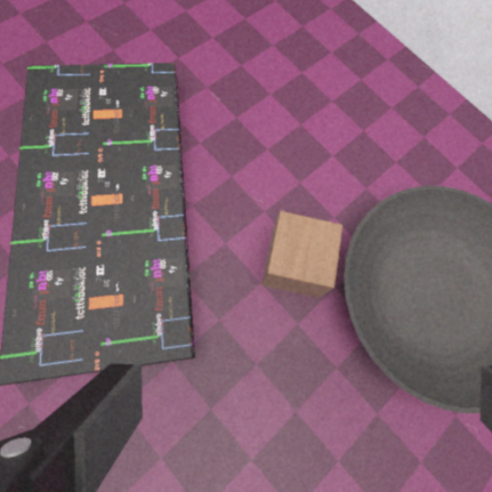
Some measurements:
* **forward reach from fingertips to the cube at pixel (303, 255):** 5 inches
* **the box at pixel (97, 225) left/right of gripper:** left
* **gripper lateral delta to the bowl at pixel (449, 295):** 5 inches right
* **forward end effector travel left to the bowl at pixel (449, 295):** 7 inches
